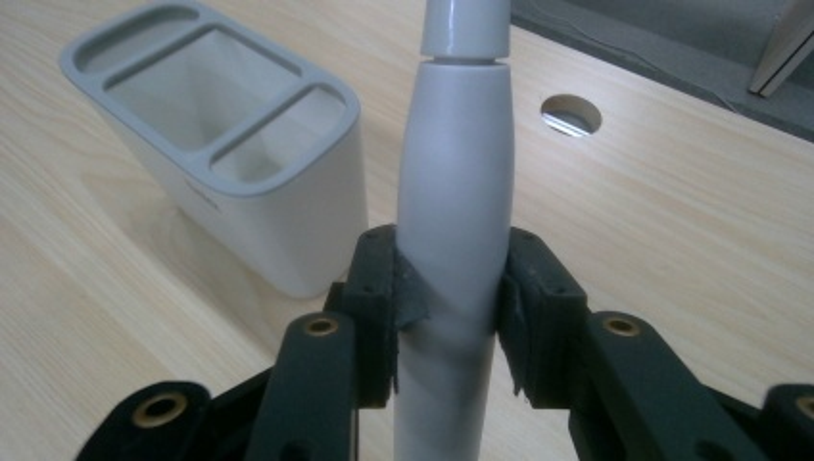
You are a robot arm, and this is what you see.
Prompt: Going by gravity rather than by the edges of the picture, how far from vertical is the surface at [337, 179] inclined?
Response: roughly 2 degrees

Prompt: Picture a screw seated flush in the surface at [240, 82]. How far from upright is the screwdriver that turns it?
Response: roughly 68 degrees

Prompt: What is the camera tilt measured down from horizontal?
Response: roughly 59 degrees

